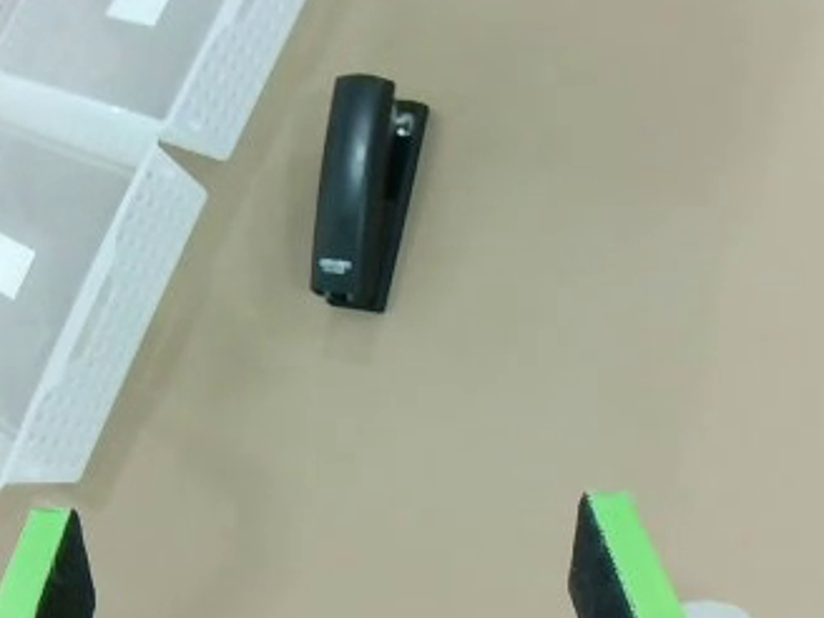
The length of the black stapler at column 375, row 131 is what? In the real world, the longest dimension of the black stapler at column 375, row 131 is about 4 inches.
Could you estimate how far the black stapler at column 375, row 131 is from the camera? In this image, the depth of the black stapler at column 375, row 131 is roughly 18 inches.
